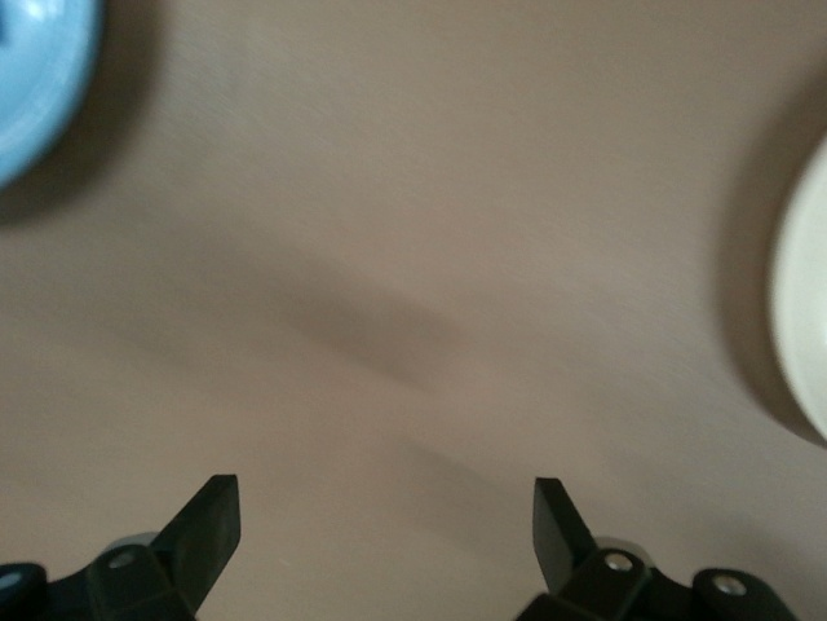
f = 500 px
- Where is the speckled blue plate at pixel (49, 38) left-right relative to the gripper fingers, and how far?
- 13.5 cm to the left.
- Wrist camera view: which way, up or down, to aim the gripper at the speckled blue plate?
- Up.
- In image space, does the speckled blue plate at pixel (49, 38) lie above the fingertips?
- Yes.
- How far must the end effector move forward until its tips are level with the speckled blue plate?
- 4.8 cm.
